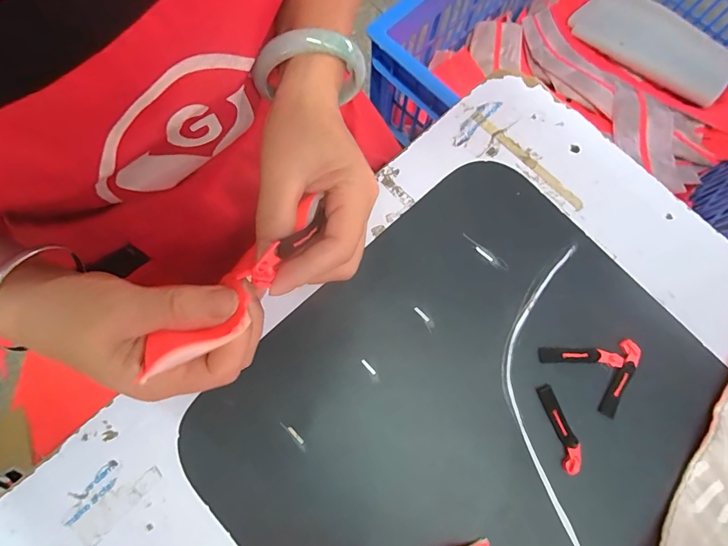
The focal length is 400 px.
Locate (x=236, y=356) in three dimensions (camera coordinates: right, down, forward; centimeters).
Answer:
(-6.6, 4.3, 21.0)

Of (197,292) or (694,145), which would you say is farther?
(694,145)

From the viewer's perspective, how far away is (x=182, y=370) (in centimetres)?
20.4

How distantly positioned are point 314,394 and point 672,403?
296 mm

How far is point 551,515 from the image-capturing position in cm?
31.6

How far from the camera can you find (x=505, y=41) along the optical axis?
0.845m

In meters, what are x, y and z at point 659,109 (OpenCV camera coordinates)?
(0.646, -0.357, 0.876)

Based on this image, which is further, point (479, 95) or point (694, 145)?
point (694, 145)

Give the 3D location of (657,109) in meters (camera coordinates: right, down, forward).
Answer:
(0.641, -0.357, 0.876)

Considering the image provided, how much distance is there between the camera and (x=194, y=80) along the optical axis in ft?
0.733

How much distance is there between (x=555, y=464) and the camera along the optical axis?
0.323 m

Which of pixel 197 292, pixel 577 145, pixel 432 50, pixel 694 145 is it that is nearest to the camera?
pixel 197 292

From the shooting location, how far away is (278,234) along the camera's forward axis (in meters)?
0.218

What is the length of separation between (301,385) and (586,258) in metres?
0.273

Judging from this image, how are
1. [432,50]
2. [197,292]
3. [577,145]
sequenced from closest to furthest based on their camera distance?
[197,292], [577,145], [432,50]

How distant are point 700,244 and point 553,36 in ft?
2.756

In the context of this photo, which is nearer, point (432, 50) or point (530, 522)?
point (530, 522)

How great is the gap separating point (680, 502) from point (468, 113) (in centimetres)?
37.2

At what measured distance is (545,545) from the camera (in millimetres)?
310

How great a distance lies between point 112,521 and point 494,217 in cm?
38.8

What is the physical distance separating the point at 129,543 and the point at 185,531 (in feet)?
0.130

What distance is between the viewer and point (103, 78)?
18.9 centimetres

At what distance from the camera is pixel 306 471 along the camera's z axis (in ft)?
1.038
